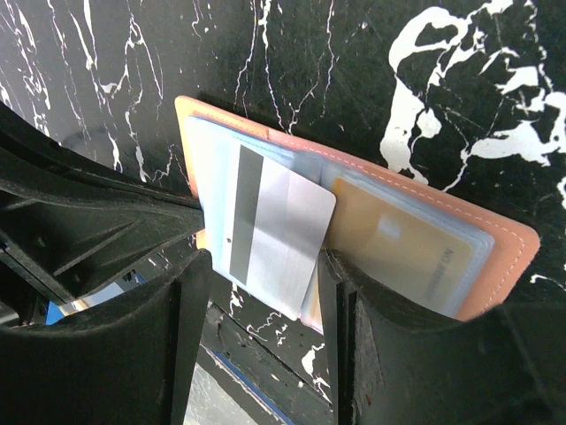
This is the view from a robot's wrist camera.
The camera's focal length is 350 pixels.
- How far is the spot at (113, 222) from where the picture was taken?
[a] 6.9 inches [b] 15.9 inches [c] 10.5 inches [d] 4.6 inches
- a
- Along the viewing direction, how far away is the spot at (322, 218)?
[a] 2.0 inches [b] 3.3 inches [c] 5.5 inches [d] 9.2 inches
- c
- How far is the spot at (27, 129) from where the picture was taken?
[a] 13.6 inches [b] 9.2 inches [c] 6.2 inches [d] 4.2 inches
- c
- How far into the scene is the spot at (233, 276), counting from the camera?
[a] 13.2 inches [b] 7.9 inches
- b
